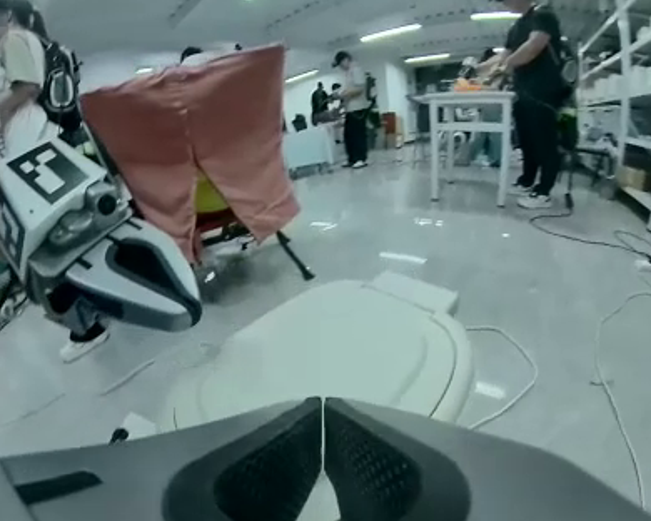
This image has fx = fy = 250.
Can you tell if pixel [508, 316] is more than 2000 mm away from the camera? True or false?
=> false
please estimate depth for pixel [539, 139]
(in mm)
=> ~1420 mm
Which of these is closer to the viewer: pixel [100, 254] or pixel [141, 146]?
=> pixel [100, 254]
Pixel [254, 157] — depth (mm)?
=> ~835 mm
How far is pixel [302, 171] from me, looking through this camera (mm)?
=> ~4024 mm
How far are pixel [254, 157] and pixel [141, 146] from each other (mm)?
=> ~367 mm
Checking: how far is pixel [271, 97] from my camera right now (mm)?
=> ~755 mm
